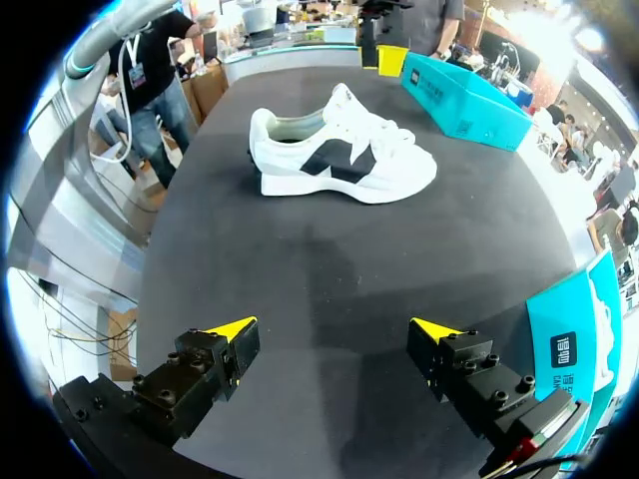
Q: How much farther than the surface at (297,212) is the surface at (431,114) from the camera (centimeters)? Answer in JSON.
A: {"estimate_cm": 14.9}
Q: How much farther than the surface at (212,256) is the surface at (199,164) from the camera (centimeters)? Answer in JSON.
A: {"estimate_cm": 9.2}
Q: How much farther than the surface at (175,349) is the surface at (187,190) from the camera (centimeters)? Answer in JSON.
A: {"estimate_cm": 12.3}
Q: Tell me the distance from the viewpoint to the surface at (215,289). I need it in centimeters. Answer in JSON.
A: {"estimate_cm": 24.5}
